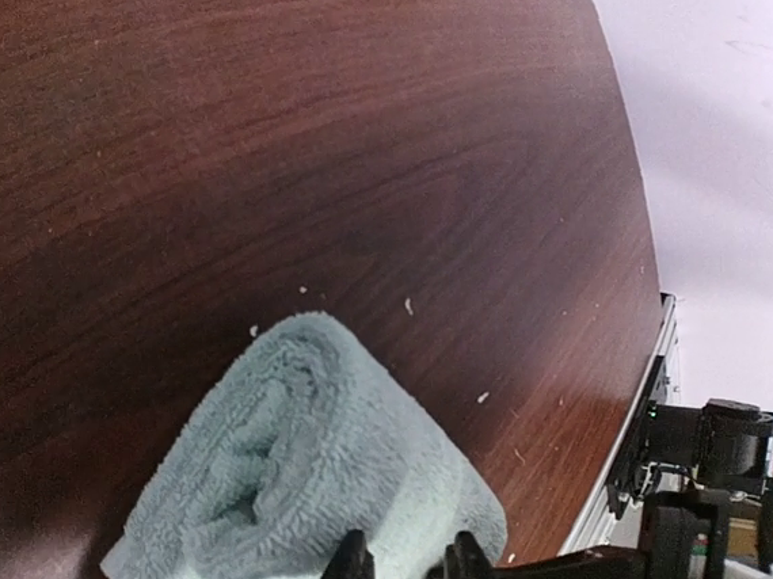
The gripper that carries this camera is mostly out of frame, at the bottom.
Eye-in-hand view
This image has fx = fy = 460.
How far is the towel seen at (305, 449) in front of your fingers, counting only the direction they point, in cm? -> 1.4 centimeters
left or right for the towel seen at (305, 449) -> Left
